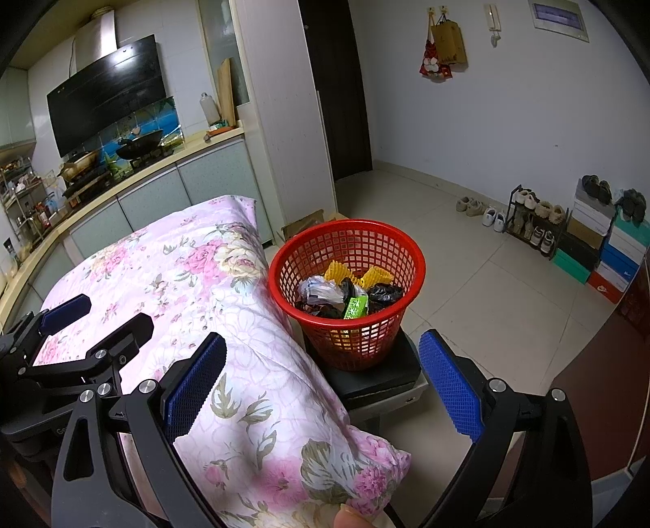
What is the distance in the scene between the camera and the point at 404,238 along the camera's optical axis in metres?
0.345

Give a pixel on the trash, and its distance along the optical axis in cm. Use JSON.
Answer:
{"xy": [345, 293], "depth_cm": 36.0}

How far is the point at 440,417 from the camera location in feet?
2.181

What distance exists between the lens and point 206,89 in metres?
1.282

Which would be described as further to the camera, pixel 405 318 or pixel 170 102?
pixel 170 102

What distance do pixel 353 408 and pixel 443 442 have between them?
0.477m

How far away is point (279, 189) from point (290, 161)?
0.468 ft

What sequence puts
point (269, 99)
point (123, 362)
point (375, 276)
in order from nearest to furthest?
1. point (123, 362)
2. point (375, 276)
3. point (269, 99)

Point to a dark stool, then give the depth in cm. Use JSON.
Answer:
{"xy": [378, 377], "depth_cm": 38.4}

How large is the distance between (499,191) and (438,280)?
0.997 m

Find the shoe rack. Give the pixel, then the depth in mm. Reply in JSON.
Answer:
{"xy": [532, 228], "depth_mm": 1132}

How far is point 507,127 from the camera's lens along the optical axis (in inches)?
44.06

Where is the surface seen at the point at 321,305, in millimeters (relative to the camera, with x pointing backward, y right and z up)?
(-350, -2, -54)

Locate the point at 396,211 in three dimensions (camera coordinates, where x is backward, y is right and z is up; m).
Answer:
(-1.717, 0.527, 0.397)

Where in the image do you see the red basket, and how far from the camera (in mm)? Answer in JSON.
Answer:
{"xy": [284, 260], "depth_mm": 366}

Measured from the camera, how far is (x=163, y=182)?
3.394 feet

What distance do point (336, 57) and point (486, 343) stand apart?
238.5cm

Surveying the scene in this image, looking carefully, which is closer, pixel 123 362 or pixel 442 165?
pixel 123 362

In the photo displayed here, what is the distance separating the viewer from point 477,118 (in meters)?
1.280

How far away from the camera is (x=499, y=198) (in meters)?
1.481

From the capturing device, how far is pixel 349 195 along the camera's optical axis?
2.030 m
